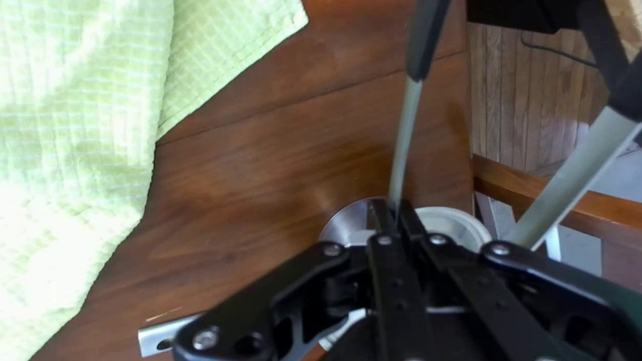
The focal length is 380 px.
Q1. Check which of the point at 389,54 and the point at 403,275 is farther from the camera.
A1. The point at 389,54.

Q2. Which is nearer in depth, the point at 288,280 or the point at 468,111?
A2. The point at 288,280.

Q3. How far are the point at 395,348 and the point at 389,54 from each other in cm?
A3. 31 centimeters.

Q4. what is distance between the point at 258,229 and the point at 468,111
Report lengths in cm.
A4. 25 centimeters.

Q5. Is the point at 395,348 more distant from the camera than 10 centimeters?
A5. Nope.

Q6. How far from the camera would you say the point at 258,229 is in cm?
A6. 39 centimeters.

Q7. So how far away from us is the point at 435,59 in this picture in cm?
A7. 36 centimeters.

